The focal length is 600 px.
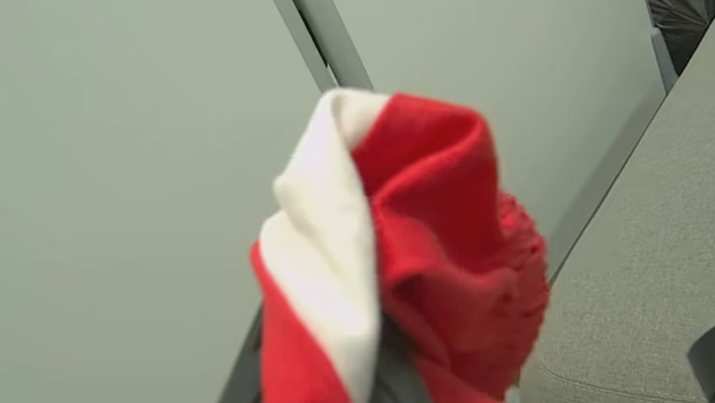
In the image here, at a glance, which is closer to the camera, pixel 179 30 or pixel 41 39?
pixel 41 39

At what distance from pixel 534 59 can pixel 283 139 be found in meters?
0.577

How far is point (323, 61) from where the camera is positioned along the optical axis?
75.6 cm

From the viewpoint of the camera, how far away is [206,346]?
1.989 feet

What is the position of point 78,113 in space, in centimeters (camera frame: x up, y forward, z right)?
(8.0, 51.7, -24.9)

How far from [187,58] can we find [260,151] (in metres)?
0.129

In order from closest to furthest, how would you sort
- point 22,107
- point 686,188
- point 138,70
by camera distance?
1. point 22,107
2. point 138,70
3. point 686,188

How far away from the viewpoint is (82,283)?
0.515m

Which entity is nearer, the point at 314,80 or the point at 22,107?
the point at 22,107

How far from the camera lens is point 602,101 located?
50.10 inches

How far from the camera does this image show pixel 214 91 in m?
0.628

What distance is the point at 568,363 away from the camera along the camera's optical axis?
1.842 ft

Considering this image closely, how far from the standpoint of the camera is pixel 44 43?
495 millimetres

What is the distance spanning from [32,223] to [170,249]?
137 millimetres

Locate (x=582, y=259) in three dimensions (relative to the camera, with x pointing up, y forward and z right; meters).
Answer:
(-0.063, 0.669, 0.245)

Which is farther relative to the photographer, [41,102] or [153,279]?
[153,279]

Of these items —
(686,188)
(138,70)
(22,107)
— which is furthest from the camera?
(686,188)

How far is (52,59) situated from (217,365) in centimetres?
34.0

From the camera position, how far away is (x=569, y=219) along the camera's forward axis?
1.147 metres

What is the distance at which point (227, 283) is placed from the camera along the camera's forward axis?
62.9 cm

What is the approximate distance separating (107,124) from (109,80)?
0.041m

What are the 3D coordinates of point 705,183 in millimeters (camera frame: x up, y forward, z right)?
(19, 652, 366)

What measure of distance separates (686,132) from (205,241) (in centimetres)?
59.7
